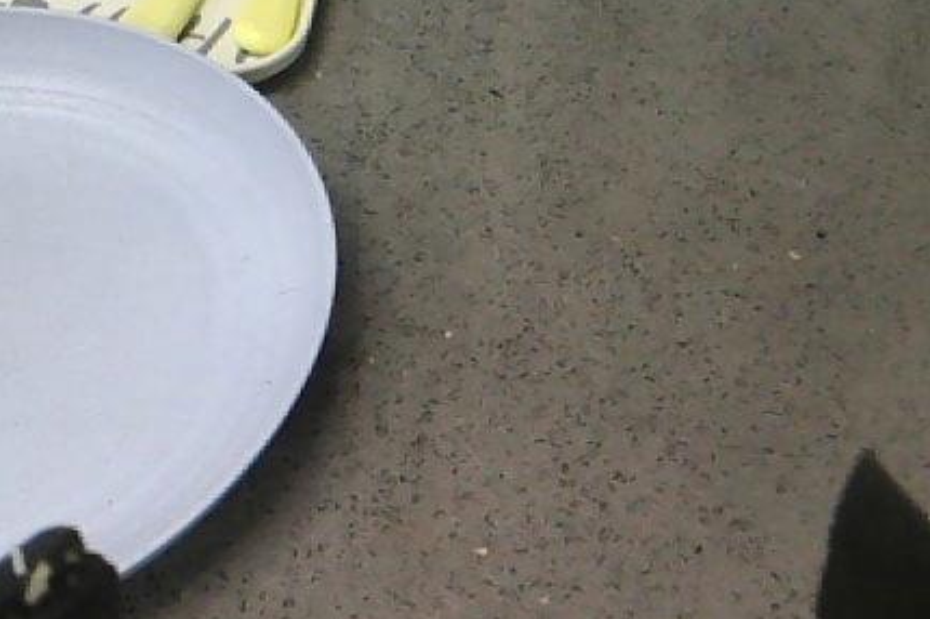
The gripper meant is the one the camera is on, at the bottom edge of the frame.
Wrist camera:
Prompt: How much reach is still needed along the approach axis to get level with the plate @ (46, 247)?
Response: 221mm forward.

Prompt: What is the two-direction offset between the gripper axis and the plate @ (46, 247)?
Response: Go 128mm to the left and 30mm down.

